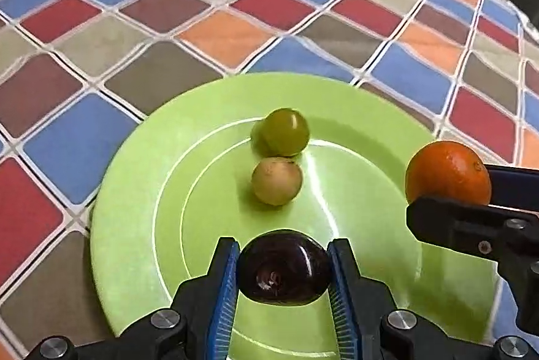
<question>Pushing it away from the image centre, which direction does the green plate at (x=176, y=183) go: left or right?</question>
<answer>Left.</answer>
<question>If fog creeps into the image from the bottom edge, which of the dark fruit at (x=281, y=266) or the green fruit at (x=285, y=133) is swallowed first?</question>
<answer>The dark fruit.</answer>
